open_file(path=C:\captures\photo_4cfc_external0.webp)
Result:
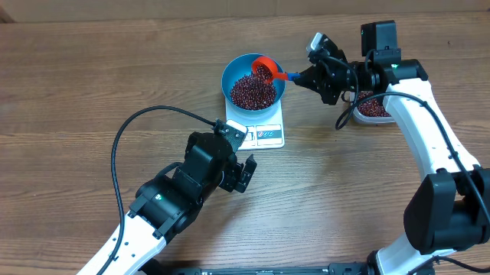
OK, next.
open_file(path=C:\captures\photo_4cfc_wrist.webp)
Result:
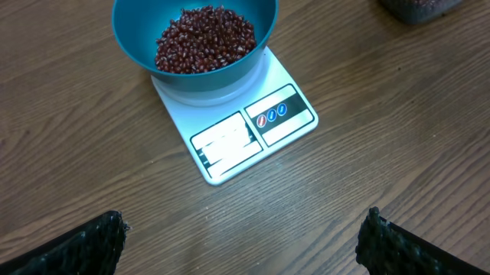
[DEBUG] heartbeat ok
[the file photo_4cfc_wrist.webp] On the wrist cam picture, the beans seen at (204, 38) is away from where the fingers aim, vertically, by 4.9 cm up.
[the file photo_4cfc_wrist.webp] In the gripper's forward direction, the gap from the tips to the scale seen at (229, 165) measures 16.8 cm.
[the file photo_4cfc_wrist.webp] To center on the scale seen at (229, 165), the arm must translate left.
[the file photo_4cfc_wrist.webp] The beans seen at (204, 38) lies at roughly 29.4 cm from the camera.
